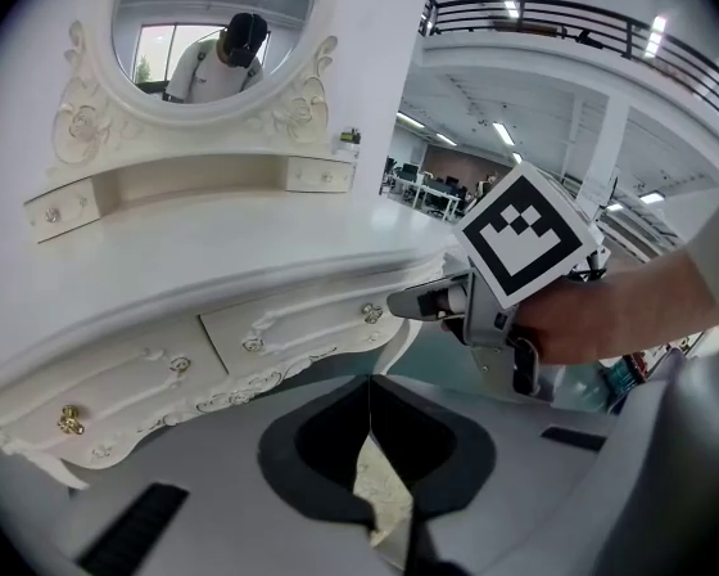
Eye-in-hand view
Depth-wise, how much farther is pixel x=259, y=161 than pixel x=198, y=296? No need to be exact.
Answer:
22 centimeters
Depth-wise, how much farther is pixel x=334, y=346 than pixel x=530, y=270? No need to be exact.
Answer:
21 centimeters
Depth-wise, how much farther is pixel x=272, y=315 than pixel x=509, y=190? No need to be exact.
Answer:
11 centimeters
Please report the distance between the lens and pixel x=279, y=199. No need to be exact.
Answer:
34 centimeters
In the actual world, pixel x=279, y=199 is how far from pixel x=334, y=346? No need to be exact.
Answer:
29 centimeters
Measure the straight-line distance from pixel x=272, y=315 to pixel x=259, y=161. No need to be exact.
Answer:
36 centimeters
